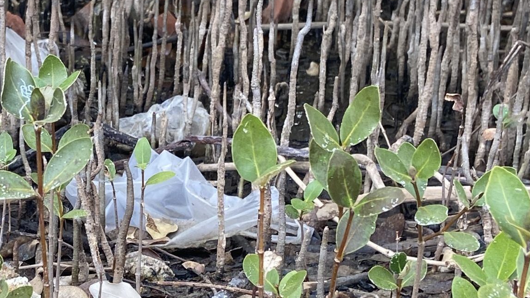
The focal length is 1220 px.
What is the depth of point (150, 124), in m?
1.436
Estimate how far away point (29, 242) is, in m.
1.153
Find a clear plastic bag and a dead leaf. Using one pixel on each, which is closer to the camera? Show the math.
Clear plastic bag: at (189, 203), depth ≈ 123.0 cm
Dead leaf: at (119, 296), depth ≈ 103.7 cm
Compare the depths: 103.7 < 123.0
Closer: dead leaf
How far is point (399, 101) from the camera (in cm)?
160.4
